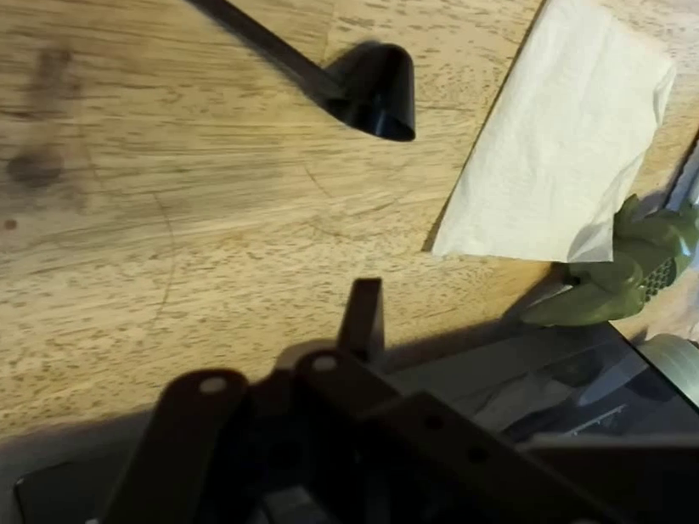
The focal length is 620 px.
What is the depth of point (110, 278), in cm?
20.7
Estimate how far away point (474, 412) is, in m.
0.320
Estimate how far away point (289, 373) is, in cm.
11.9
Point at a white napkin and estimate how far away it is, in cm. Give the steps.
Position in the image: (550, 170)
Opposite edges: (519, 257), (618, 21)
Apparent size = sqrt((618 - 519)^2 + (257 - 21)^2) = 256 px
Real size ≈ 14.1 cm
Depth = focal length * real size / apparent size = 620 * 14.1 / 256 = 34.1 cm
